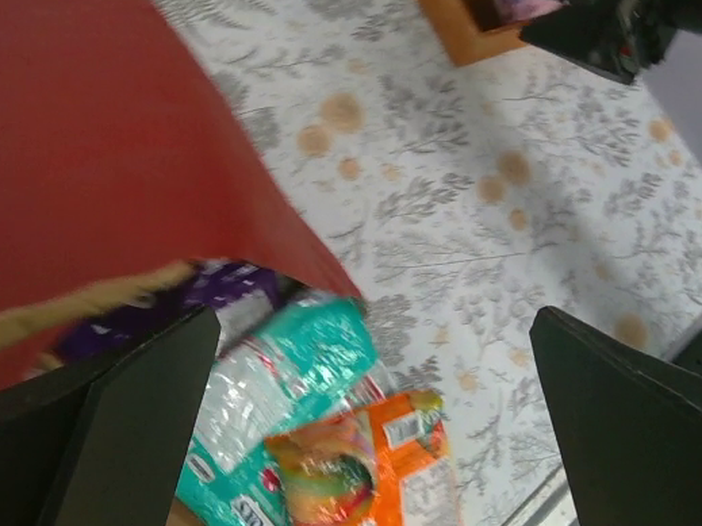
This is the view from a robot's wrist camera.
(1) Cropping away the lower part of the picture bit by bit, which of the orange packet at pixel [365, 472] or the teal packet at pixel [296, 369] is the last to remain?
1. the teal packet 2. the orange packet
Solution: 1. the teal packet
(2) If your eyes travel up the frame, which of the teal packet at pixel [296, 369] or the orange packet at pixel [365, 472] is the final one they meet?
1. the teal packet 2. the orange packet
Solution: 1. the teal packet
